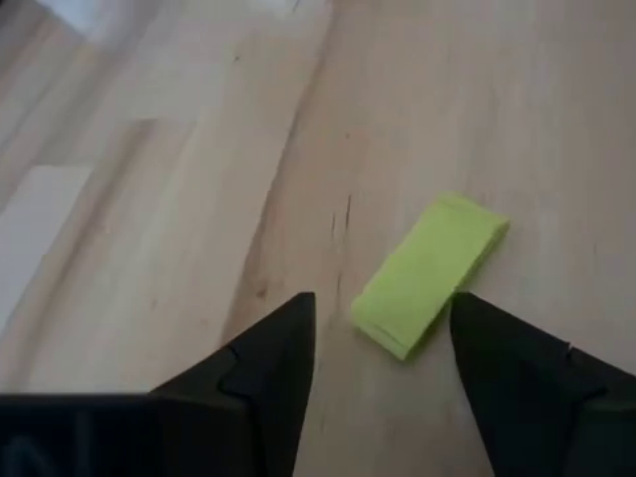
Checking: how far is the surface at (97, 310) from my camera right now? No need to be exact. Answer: Approx. 16 centimetres
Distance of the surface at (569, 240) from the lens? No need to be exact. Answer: Approx. 11 centimetres
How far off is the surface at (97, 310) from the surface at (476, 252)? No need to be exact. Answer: Approx. 13 centimetres
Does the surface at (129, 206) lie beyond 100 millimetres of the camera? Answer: Yes
